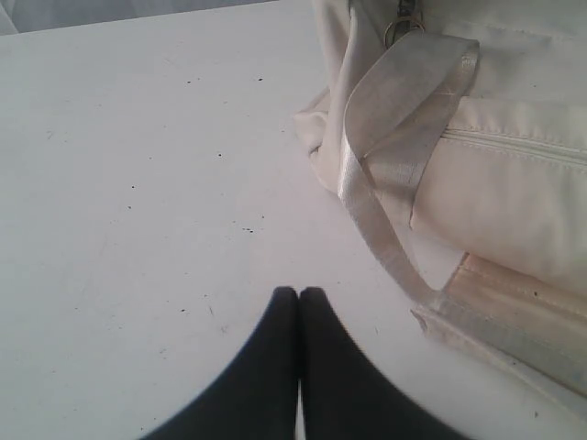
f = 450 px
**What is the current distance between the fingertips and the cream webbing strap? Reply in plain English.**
Straight-line range from the fingertips to the cream webbing strap: 18.9 centimetres.

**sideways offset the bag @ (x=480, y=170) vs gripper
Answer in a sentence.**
The lateral offset of the bag @ (x=480, y=170) from the gripper fingertips is 10.2 centimetres to the right.

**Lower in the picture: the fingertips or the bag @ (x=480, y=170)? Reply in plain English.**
In the picture, the fingertips appear lower than the bag @ (x=480, y=170).

